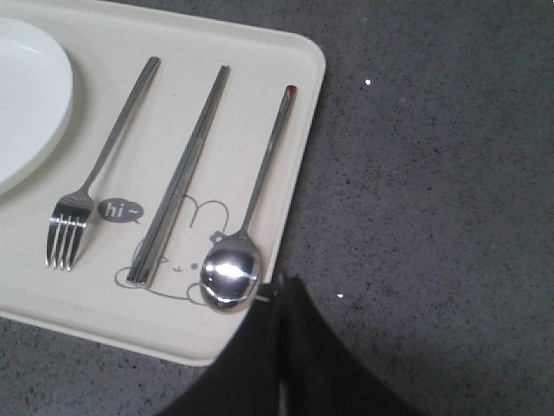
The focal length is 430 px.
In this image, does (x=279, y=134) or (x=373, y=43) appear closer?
(x=279, y=134)

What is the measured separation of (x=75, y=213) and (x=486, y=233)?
0.265 metres

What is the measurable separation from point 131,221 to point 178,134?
7.6 centimetres

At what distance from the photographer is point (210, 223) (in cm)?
28.6

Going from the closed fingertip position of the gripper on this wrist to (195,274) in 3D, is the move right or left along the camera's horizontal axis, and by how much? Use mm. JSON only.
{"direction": "left", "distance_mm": 53}

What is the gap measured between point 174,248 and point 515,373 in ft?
0.702

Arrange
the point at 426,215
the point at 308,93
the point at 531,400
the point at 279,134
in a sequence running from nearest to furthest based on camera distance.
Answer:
1. the point at 531,400
2. the point at 426,215
3. the point at 279,134
4. the point at 308,93

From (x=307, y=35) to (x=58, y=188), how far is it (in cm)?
23.6

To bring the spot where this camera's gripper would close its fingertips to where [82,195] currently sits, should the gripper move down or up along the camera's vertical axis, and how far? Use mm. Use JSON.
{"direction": "up", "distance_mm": 34}

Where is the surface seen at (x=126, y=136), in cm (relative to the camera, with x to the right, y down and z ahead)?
(-11.0, -4.6, 32.0)

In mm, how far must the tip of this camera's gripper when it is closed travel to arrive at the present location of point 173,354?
150

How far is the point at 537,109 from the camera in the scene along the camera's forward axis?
0.332 m

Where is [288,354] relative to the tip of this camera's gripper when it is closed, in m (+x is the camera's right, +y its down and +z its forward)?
(0.000, -0.001, -0.031)

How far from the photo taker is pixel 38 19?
14.77 inches

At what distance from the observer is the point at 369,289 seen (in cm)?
26.5

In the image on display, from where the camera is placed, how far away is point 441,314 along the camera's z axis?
0.257m

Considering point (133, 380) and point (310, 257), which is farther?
point (310, 257)

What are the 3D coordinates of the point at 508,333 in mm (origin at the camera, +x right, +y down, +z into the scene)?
(137, 79, 252)

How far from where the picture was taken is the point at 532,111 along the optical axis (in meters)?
0.331

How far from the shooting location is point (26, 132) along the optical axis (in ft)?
1.038

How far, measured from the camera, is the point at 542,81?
13.62 inches

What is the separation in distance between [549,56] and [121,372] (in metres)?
0.400

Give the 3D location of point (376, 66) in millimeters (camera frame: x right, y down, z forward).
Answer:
(85, -109, 355)

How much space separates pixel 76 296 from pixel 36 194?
0.273 ft

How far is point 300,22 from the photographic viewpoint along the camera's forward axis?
38.0 cm

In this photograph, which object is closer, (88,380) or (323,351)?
(323,351)

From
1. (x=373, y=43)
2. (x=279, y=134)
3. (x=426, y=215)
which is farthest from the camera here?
(x=373, y=43)
